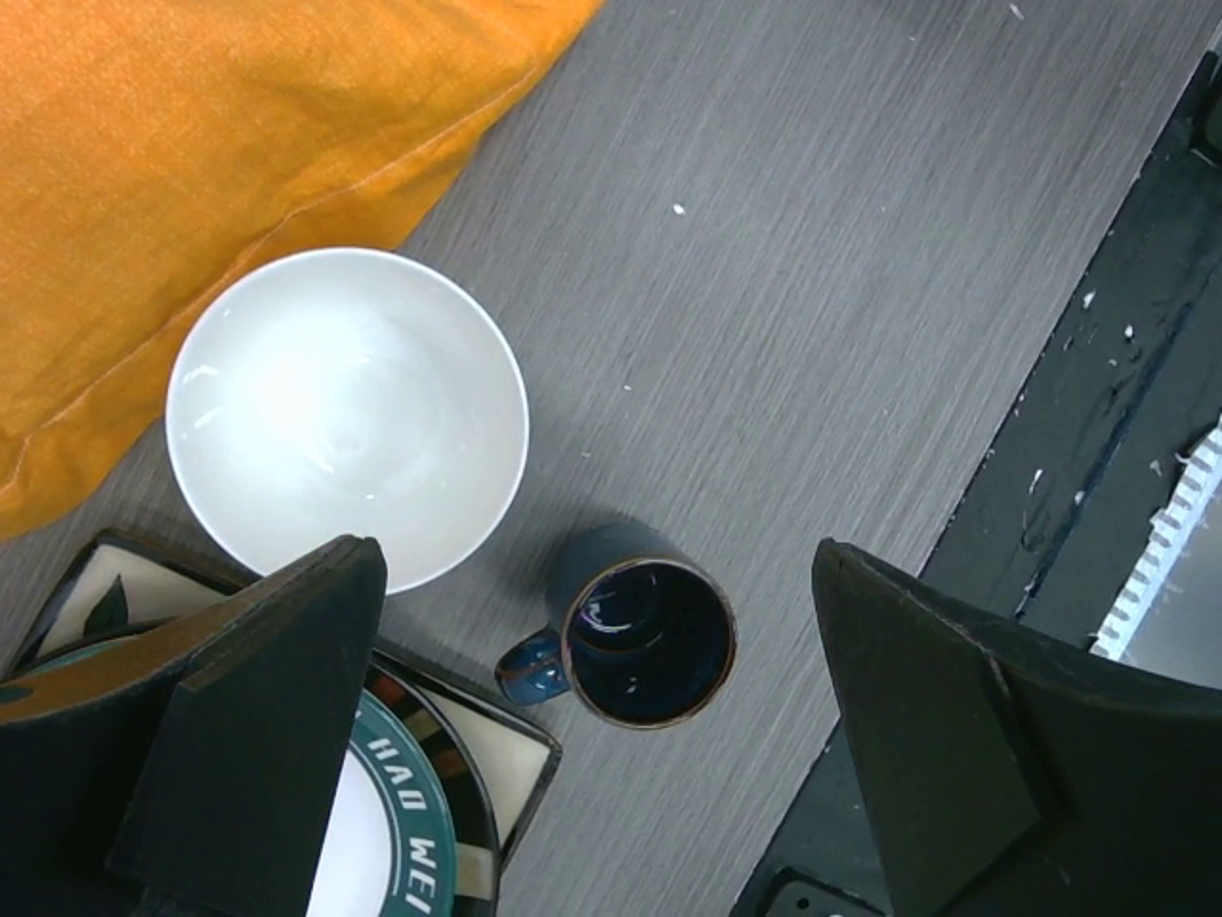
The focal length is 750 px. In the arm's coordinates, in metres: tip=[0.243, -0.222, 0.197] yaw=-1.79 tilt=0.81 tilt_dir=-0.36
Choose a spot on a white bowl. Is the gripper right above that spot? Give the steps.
White bowl: pixel (350, 392)
Where the gripper would land: (539, 473)
Error right in the image ≈ -0.076 m
Error up in the image ≈ 0.035 m
Image right, in the arm's axes = (cos(yaw), sin(yaw)) = (cos(-1.79), sin(-1.79)) = (-0.217, -0.976)
Image up, in the arm's axes = (-sin(yaw), cos(yaw)) = (0.976, -0.217)
Move = error right × image right + error up × image up = -0.076 × (-0.217, -0.976) + 0.035 × (0.976, -0.217) = (0.051, 0.067) m
Target = tip + move = (0.243, -0.222) + (0.051, 0.067) = (0.294, -0.155) m
Distance to move = √(0.051² + 0.067²) = 0.084 m
Lined up (within 0.02 m)? 0.084 ≥ 0.02, so no
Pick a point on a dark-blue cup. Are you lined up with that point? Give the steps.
Dark-blue cup: pixel (638, 639)
Where the gripper would land: (539, 473)
Error right in the image ≈ 0.040 m
Error up in the image ≈ -0.070 m
Image right, in the arm's axes = (cos(yaw), sin(yaw)) = (cos(-1.79), sin(-1.79)) = (-0.217, -0.976)
Image up, in the arm's axes = (-sin(yaw), cos(yaw)) = (0.976, -0.217)
Move = error right × image right + error up × image up = 0.040 × (-0.217, -0.976) + (-0.070) × (0.976, -0.217) = (-0.077, -0.024) m
Target = tip + move = (0.243, -0.222) + (-0.077, -0.024) = (0.166, -0.246) m
Distance to move = √((-0.077)² + (-0.024)²) = 0.081 m
Lined up (within 0.02 m)? 0.081 ≥ 0.02, so no
